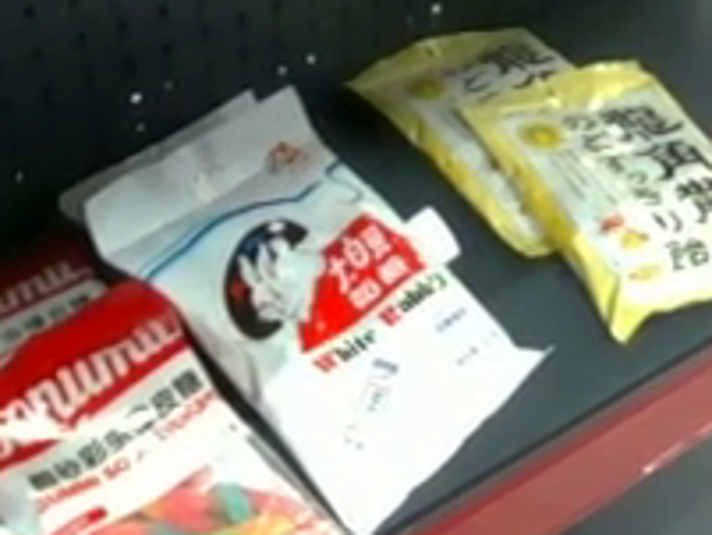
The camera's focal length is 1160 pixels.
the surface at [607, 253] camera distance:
62cm
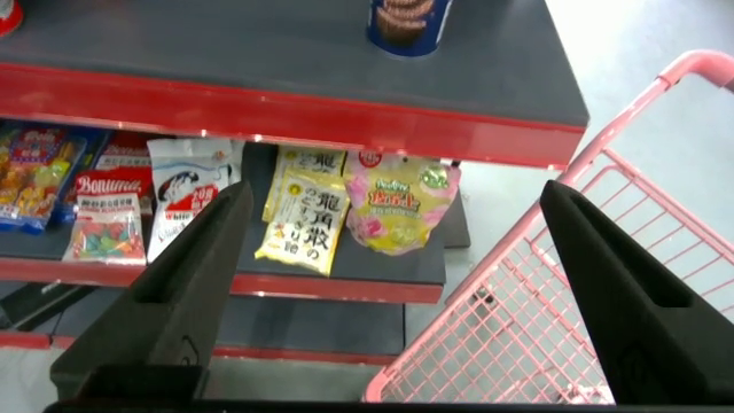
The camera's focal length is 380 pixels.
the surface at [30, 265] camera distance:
62cm
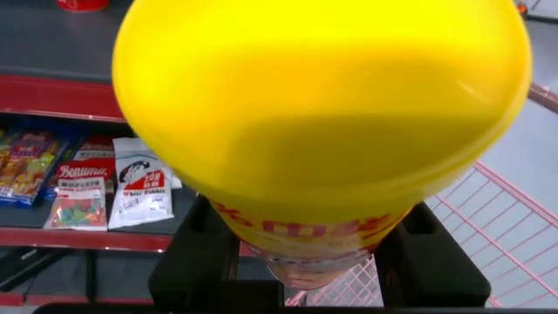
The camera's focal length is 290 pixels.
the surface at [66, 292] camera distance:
92cm
